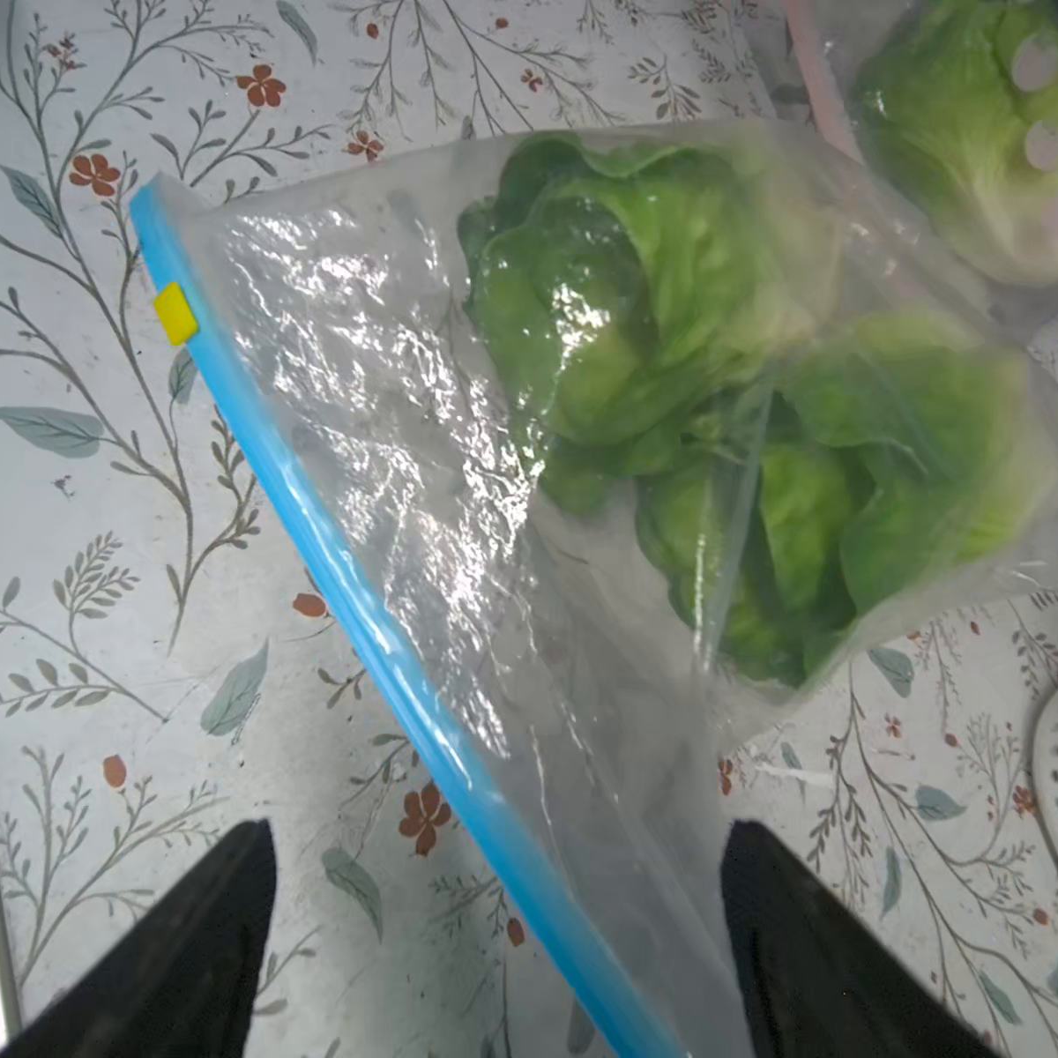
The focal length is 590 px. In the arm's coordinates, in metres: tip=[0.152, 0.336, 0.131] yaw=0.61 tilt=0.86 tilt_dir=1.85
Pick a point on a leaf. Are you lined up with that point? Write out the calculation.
Leaf: pixel (348, 875)
Going straight down, the gripper lands at: (388, 796)
Gap right in the picture ≈ -0.011 m
Gap up in the picture ≈ -0.021 m
Picture right, in the arm's axes = (cos(yaw), sin(yaw)) = (cos(0.61), sin(0.61)) = (0.820, 0.573)
Picture up, in the arm's axes = (-sin(yaw), cos(yaw)) = (-0.573, 0.820)
Move = gap right * picture right + gap up * picture up = -0.011 * (0.820, 0.573) + (-0.021) * (-0.573, 0.820) = (0.003, -0.024) m
New position = tip + move = (0.152, 0.336) + (0.003, -0.024) = (0.155, 0.312) m
Length of the move = sqrt(0.003^2 + (-0.024)^2) = 0.024 m
Lined up (within 0.02 m)? 0.024 >= 0.02, so no
